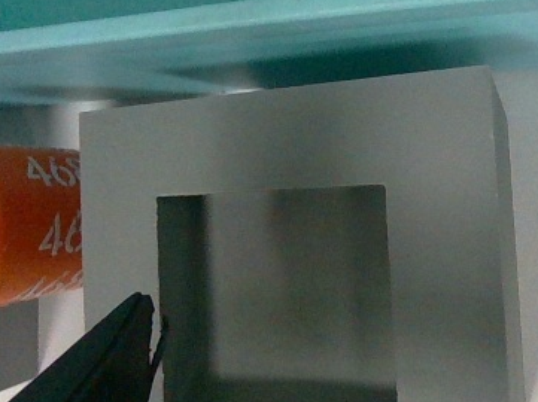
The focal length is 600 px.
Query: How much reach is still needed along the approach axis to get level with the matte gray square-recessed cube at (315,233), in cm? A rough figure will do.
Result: ~3 cm
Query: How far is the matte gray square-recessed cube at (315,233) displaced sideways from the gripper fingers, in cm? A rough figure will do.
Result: 1 cm to the left
